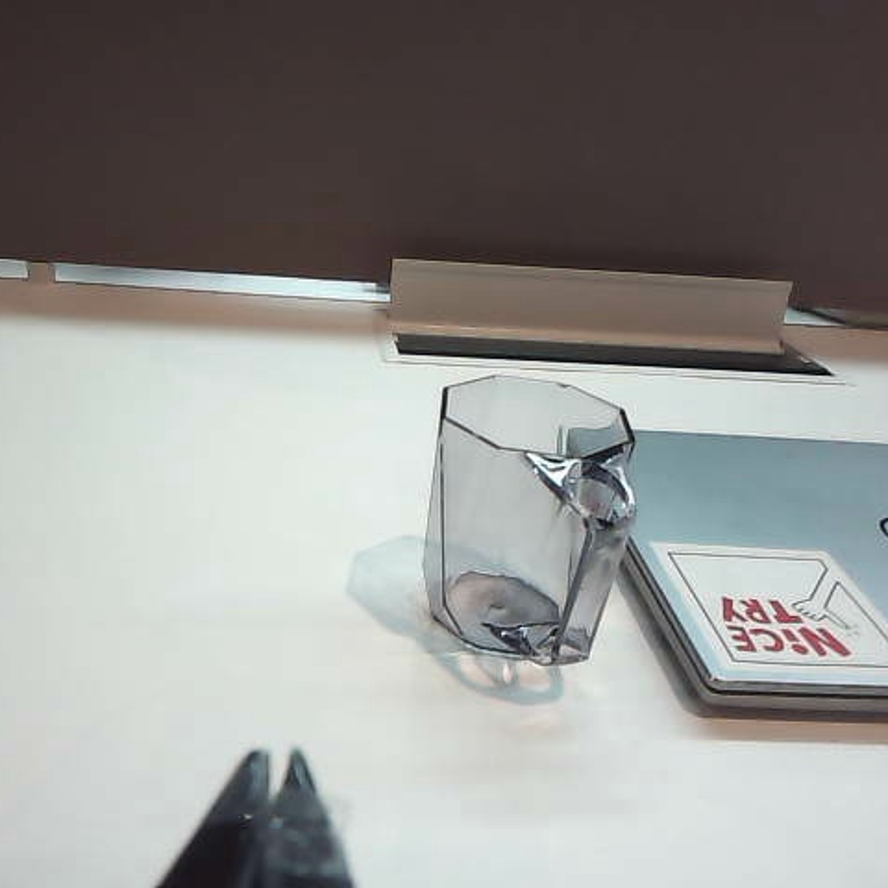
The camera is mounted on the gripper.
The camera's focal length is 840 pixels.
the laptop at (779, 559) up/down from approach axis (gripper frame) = Down: 16.9 cm.
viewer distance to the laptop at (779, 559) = 41.3 cm.
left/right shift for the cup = Right: 7.2 cm.
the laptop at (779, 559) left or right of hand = Right.
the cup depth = 31.1 cm.
